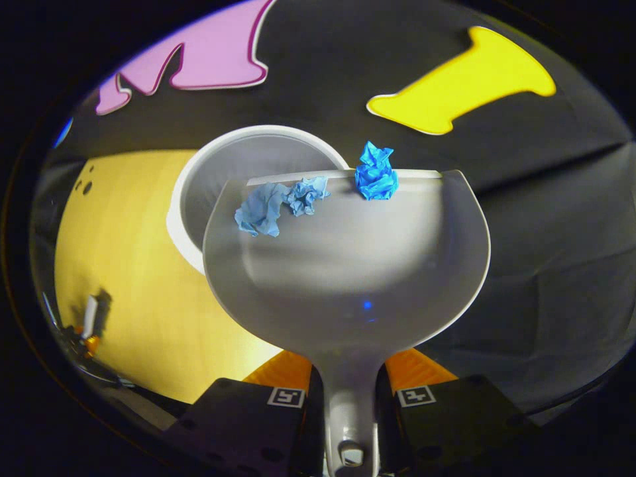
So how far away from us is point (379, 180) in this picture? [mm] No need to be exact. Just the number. 163
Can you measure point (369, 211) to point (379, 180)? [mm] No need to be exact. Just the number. 31
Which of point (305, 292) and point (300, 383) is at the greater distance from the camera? point (305, 292)
